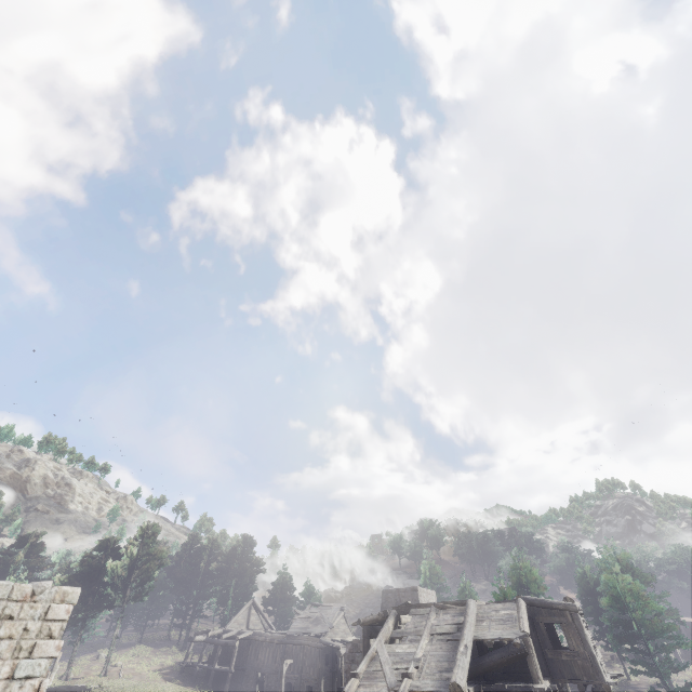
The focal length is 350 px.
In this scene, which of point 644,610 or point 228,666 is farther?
point 228,666

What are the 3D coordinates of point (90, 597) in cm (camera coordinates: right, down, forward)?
(-2774, 2727, 3753)

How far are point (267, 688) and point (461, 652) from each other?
34.0 metres

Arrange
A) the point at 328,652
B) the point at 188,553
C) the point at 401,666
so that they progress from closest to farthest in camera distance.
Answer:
the point at 401,666, the point at 328,652, the point at 188,553

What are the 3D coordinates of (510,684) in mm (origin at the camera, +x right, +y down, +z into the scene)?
(6944, 14274, 14570)

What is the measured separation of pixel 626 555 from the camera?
1458 inches

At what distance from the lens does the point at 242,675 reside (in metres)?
38.0

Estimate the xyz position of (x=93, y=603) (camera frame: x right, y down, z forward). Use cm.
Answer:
(-2638, 2695, 3616)

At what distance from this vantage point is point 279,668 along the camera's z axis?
3678cm

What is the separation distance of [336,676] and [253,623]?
15.0 meters

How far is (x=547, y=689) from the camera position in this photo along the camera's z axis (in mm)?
13922

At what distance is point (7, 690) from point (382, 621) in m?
17.4

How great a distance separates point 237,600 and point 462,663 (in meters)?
55.2

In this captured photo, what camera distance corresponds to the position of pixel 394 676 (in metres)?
14.8

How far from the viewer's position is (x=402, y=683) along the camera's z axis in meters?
14.0

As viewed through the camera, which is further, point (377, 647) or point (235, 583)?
point (235, 583)

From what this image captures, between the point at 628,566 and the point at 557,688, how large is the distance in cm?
3153

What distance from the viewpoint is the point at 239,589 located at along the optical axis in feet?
193

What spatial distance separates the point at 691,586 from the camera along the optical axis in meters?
66.2

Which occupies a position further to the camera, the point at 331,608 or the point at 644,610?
the point at 331,608

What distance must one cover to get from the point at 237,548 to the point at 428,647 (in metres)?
54.8

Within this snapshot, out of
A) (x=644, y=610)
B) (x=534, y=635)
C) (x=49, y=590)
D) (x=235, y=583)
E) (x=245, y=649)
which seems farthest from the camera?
(x=235, y=583)

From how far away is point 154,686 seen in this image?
2469 centimetres
